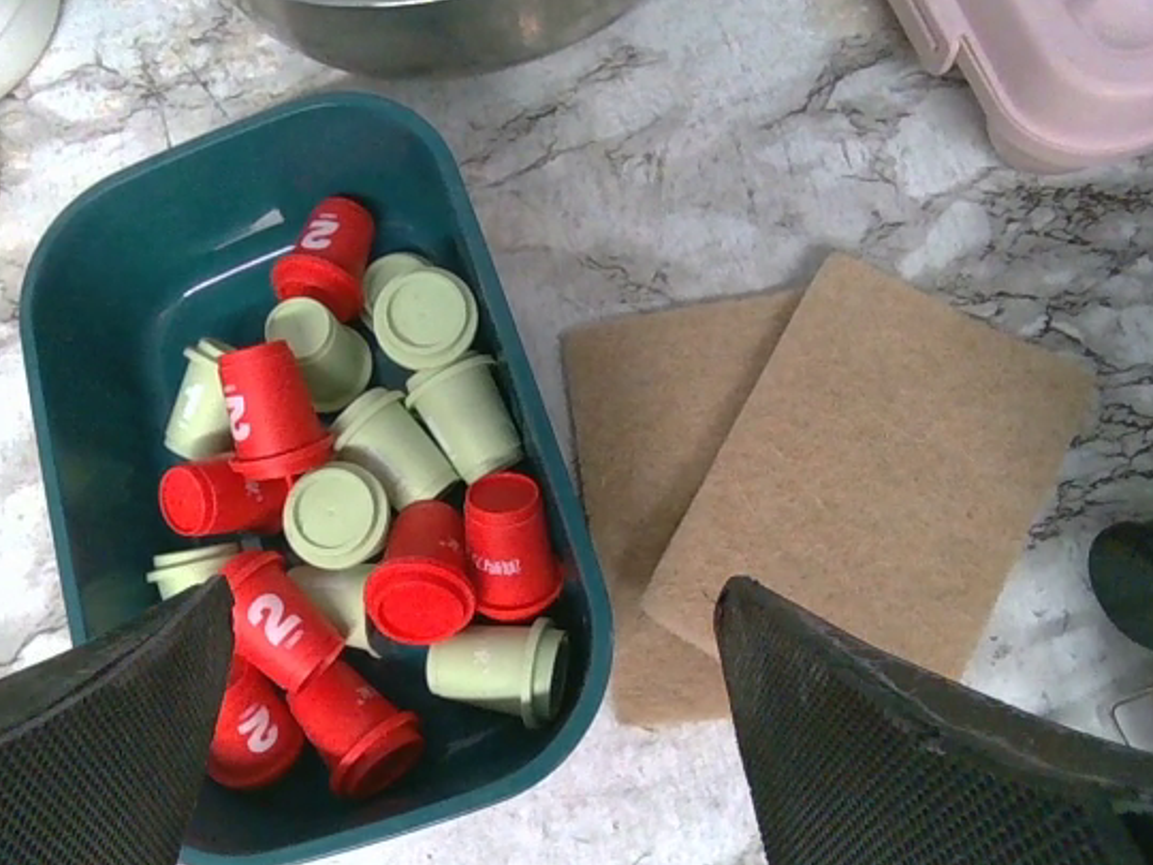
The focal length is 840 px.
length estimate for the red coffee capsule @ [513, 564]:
4.9cm
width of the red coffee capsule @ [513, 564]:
2.7cm
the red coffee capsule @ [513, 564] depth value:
27.2cm
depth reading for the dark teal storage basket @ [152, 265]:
33.3cm
